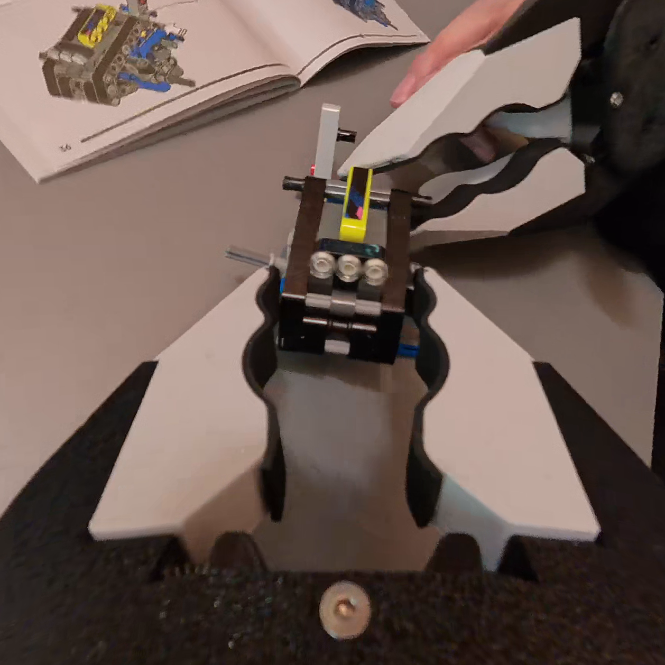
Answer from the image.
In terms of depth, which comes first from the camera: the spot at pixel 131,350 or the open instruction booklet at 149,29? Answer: That's the spot at pixel 131,350.
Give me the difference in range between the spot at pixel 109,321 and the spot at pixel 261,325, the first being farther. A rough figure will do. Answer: It's 45 millimetres deeper.
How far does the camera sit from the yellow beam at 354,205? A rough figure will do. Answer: The yellow beam at 354,205 sits about 142 millimetres away.
